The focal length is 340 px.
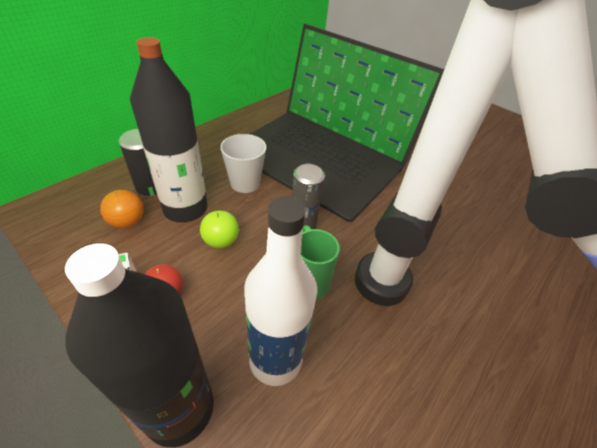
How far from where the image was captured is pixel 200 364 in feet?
1.144

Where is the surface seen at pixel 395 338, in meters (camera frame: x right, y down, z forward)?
(0.149, 0.176, 0.530)

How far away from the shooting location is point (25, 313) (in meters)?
1.476

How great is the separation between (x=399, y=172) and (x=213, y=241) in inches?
18.68

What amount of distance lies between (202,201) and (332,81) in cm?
44.6

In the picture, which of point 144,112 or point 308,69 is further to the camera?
point 308,69

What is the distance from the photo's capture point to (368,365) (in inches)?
19.58

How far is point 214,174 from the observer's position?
76.4 centimetres

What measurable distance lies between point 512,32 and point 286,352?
0.375m

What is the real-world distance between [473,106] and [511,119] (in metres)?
0.889

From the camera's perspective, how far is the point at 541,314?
1.905 ft

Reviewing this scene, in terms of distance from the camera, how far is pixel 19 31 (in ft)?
2.355

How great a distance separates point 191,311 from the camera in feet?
1.748

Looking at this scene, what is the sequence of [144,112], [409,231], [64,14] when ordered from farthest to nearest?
[64,14], [144,112], [409,231]

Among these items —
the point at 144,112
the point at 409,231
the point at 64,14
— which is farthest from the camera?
the point at 64,14

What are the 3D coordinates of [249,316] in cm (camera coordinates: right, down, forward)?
(-5.2, 9.8, 36.0)

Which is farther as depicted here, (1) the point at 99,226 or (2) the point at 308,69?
(2) the point at 308,69

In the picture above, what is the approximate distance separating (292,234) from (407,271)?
360 millimetres

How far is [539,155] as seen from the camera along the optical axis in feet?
1.080

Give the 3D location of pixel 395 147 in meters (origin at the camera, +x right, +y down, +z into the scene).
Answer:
(0.228, -0.181, 0.812)

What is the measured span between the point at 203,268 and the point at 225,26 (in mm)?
845

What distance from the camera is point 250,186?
719 mm
